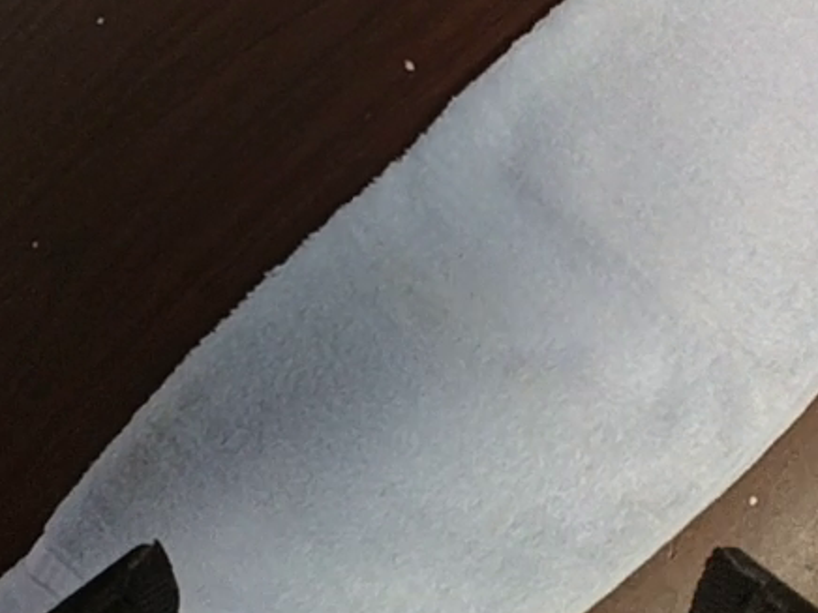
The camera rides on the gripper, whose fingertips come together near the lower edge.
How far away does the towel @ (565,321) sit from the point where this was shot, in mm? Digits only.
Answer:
213
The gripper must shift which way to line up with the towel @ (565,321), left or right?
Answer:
right
